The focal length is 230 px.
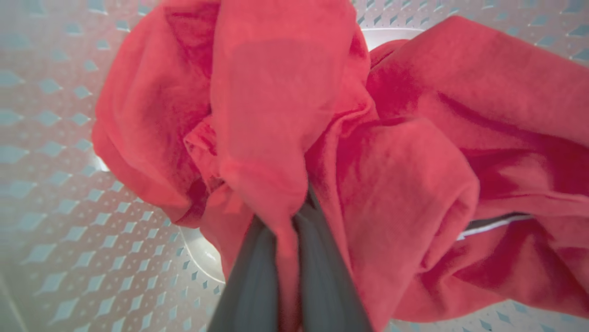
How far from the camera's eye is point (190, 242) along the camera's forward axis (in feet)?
0.571

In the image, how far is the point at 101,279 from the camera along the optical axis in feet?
0.342

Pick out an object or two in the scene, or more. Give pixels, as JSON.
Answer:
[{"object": "red clothing", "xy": [271, 139]}]

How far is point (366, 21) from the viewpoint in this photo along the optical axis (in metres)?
0.147

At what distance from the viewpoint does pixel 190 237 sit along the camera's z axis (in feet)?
0.577

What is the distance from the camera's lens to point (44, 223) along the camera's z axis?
0.085 metres

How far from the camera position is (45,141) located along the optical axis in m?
0.086

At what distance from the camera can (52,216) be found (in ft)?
0.289

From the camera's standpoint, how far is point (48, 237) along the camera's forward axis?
0.280ft
